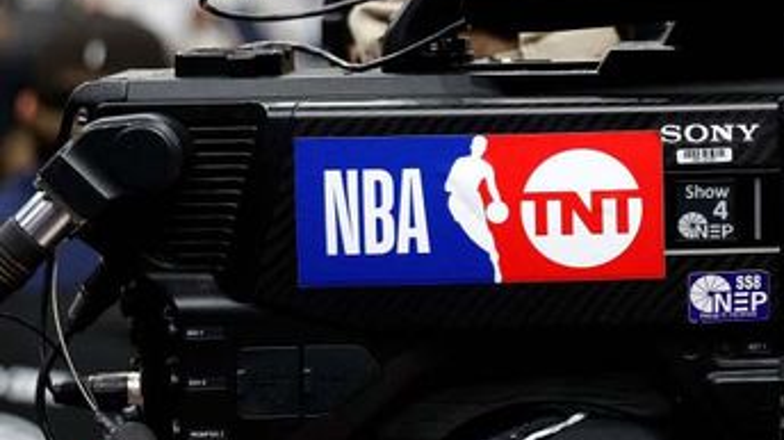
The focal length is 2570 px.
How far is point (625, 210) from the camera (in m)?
1.19
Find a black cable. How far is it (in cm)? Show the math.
Position in the image: (370, 62)
Opposite edges: (245, 46), (466, 26)
Apparent size = √((466 - 245)² + (46 - 26)²) = 222 px
Actual size ≈ 10.5 cm
Depth = focal length × actual size / apparent size = 2570 × 10.5 / 222 = 121.6 cm
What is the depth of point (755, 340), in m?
1.21
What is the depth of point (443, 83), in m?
1.20
